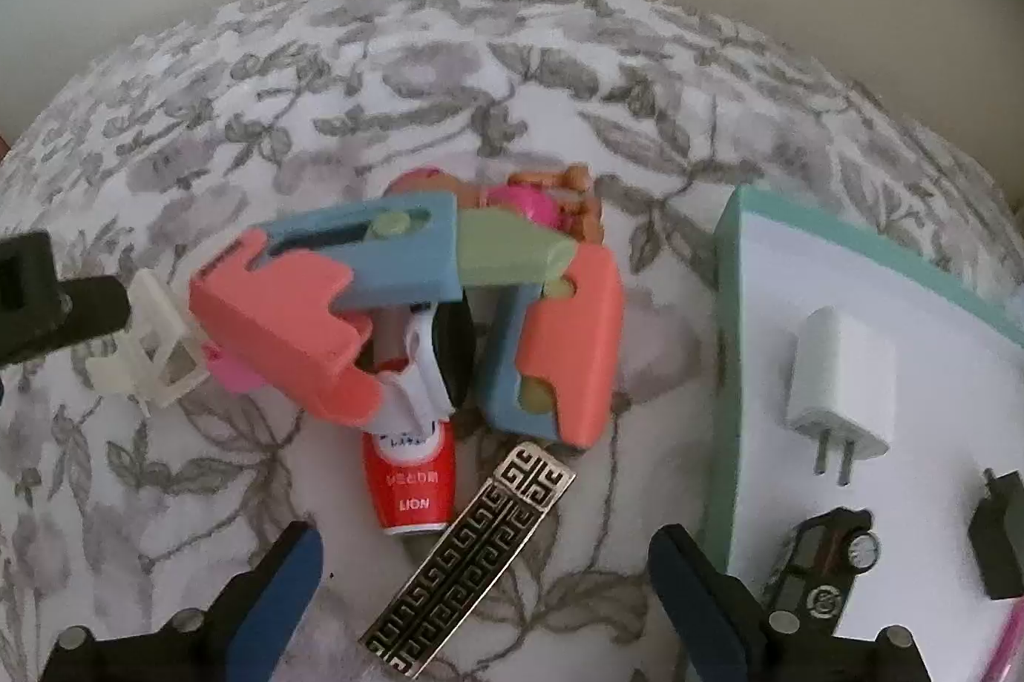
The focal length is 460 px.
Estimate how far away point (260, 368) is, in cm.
9.5
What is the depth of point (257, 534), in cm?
14.2
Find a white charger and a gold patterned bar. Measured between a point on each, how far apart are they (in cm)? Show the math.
White charger: at (843, 376), depth ≈ 11.7 cm
Gold patterned bar: at (480, 544), depth ≈ 12.5 cm
Offset in the image plane ≈ 13.0 cm
Depth offset = 12.5 − 11.7 = 0.8 cm
Distance = √(offset in the image plane² + depth offset²) = √(13.0² + 0.8²) = 13.0 cm
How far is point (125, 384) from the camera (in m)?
0.140
